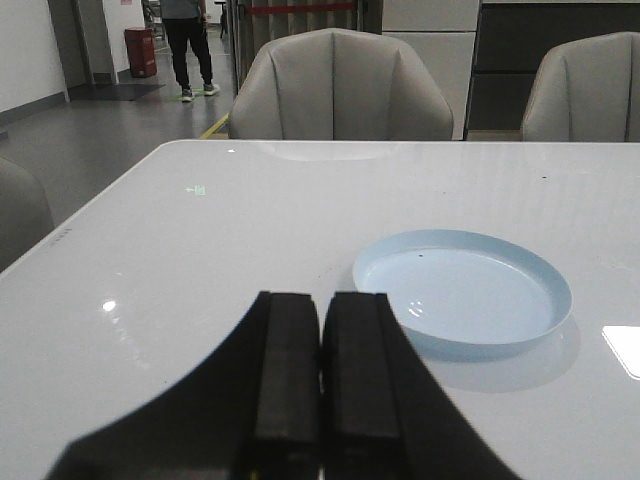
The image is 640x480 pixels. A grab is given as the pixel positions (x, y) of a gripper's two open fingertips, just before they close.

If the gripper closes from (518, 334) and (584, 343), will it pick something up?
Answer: No

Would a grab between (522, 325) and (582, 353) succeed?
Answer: Yes

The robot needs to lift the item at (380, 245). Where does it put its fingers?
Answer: [[546, 300], [583, 306]]

